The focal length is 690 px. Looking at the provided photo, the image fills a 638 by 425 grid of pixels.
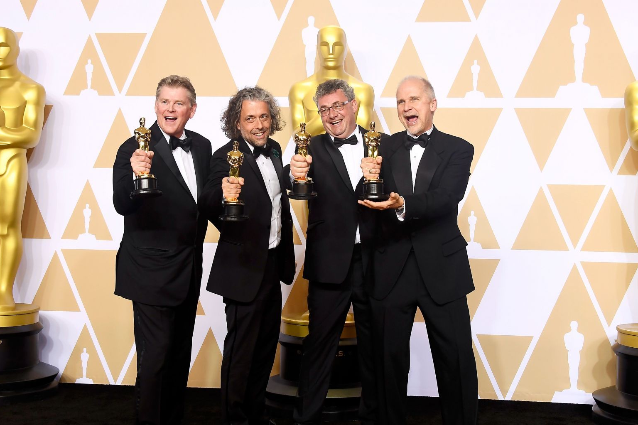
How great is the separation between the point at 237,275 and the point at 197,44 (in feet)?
7.70

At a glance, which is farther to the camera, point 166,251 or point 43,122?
point 43,122

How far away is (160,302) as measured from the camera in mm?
3078

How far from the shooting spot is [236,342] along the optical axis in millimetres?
3293

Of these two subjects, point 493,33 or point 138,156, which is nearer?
point 138,156

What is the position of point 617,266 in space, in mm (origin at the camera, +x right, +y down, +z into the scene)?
(1996, 358, 4548)

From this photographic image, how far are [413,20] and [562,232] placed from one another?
1.78m

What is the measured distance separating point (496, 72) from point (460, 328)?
7.47ft

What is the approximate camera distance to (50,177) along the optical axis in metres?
5.07

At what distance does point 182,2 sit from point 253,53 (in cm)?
65

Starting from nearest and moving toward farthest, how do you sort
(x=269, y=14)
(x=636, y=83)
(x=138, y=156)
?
1. (x=138, y=156)
2. (x=636, y=83)
3. (x=269, y=14)

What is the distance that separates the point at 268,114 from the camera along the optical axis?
3269 millimetres

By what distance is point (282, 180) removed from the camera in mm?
3351

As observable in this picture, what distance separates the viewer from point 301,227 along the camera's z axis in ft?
15.8

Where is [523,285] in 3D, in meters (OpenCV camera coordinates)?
(1.40, 0.50, 4.66)

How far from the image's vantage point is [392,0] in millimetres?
4793

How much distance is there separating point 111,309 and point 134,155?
8.07 ft

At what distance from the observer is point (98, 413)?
411 centimetres

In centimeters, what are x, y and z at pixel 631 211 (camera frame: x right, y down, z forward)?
(209, -1, 453)

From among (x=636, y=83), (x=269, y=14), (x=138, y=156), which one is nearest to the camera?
(x=138, y=156)

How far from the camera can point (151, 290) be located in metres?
3.07

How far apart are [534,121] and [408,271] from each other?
2067mm

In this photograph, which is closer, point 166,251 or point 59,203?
point 166,251
